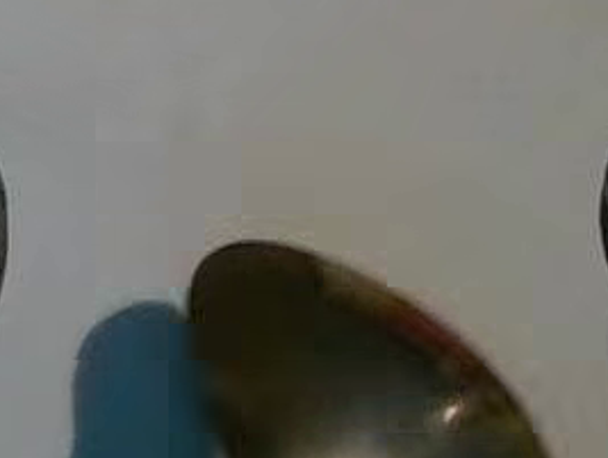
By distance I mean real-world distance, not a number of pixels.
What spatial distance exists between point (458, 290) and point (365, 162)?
3.0 centimetres

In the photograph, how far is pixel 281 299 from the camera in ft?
0.475

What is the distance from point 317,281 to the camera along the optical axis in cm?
14.8

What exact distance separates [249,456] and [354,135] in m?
0.066

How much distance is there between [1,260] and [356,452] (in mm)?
57

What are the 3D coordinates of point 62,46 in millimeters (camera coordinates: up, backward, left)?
(35, -174, 47)

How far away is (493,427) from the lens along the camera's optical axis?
0.451 feet

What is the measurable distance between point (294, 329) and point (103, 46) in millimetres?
71

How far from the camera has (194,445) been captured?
0.128 metres

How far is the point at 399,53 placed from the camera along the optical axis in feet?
0.622

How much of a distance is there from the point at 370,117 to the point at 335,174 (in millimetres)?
18

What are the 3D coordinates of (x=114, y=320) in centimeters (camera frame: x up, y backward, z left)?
(-1.3, -13.8, 2.8)

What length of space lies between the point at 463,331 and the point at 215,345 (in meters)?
0.038

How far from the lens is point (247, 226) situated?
15.3 centimetres

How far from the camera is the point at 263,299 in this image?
14.4 centimetres

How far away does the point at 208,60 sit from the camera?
17.9 cm

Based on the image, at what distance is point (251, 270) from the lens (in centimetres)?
14.7

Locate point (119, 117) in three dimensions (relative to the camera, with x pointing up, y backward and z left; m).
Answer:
(0.020, -0.164, 0.033)
